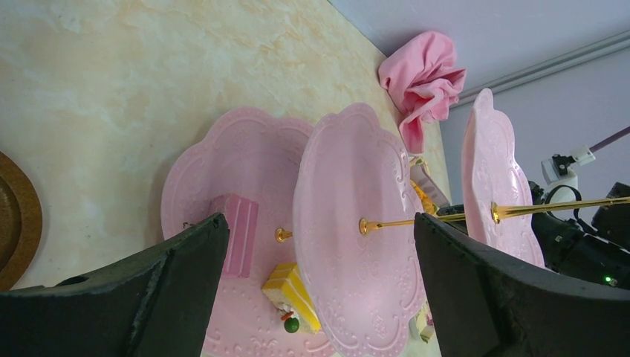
### Would a rule saying the gripper must be to the left of the pink cake slice at x=239, y=208, in the camera's view, be satisfied?
no

### If the picture were mirrored top-to-bottom, would the yellow cake slice at x=283, y=288 then sit nearer the top edge than the pink cake slice at x=239, y=208?
yes

### If a horizontal line sweeps down the photo from its top edge, which would it touch first, the pink cake slice at x=239, y=208 or the yellow cake slice at x=283, y=288?
the pink cake slice

